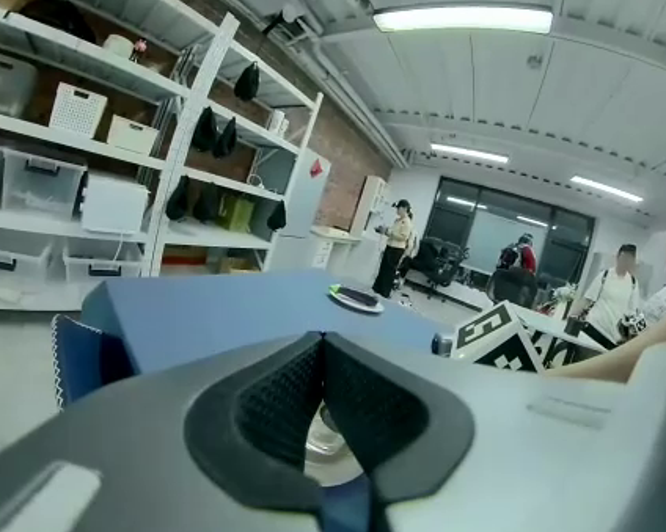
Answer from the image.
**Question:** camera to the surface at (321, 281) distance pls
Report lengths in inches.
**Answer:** approx. 34.0 in

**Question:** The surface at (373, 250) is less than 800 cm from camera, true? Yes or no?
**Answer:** yes

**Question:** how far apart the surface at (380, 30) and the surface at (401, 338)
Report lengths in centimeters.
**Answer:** approx. 199.8 cm

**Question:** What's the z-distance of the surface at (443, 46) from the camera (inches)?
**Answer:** approx. 59.5 in

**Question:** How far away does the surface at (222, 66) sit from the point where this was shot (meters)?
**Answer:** approx. 1.265 m

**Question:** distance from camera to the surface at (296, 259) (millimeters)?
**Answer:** approx. 2479 mm

